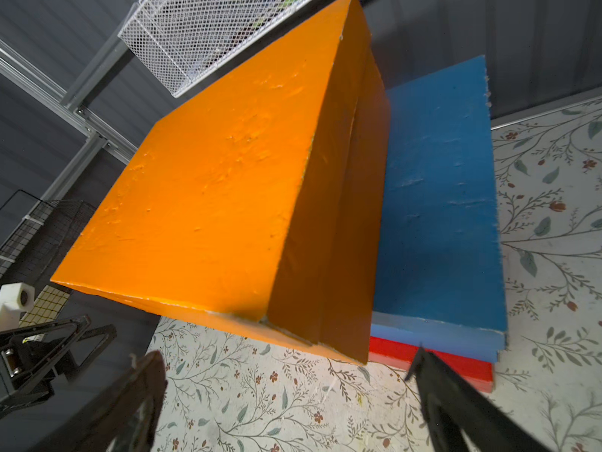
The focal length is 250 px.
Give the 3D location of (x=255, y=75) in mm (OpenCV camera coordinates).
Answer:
(-43, -132, 233)

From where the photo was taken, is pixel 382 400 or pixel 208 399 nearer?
pixel 382 400

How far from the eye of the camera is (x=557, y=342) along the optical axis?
304mm

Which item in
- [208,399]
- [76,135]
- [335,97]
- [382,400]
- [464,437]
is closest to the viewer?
[464,437]

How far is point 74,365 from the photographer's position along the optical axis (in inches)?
13.81

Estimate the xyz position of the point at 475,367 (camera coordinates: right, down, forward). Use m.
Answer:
(0.160, 0.121, 0.239)

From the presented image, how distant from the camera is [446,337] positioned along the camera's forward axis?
0.196 metres

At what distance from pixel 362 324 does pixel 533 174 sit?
0.417m

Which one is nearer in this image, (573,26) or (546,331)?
(546,331)

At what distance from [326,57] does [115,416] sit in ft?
0.652

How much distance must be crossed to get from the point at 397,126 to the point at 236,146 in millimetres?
180

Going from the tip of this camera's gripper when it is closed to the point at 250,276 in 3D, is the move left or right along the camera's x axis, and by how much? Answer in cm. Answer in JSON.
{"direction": "left", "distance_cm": 2.0}

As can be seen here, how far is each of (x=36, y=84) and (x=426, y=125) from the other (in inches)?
33.53

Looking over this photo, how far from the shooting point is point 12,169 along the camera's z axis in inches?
21.42

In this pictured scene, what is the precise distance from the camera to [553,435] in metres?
0.275

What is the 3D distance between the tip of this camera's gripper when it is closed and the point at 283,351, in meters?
0.425

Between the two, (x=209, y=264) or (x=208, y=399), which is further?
(x=208, y=399)

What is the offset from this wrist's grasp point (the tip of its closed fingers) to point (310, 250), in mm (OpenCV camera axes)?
(7, -38, 31)

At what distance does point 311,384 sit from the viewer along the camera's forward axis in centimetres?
42.6

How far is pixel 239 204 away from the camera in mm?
142

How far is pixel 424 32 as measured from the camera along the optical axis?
0.409m

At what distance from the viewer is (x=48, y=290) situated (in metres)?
0.470

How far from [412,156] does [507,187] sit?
28.4cm

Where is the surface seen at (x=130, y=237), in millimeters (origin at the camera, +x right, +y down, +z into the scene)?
(-146, 9, 212)

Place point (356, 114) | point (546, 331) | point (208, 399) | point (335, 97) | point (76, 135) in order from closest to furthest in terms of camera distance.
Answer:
1. point (335, 97)
2. point (356, 114)
3. point (546, 331)
4. point (208, 399)
5. point (76, 135)

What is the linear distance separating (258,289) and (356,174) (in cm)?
11.5

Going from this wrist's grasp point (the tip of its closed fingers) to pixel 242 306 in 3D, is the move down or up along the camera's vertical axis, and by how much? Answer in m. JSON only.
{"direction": "up", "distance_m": 0.018}
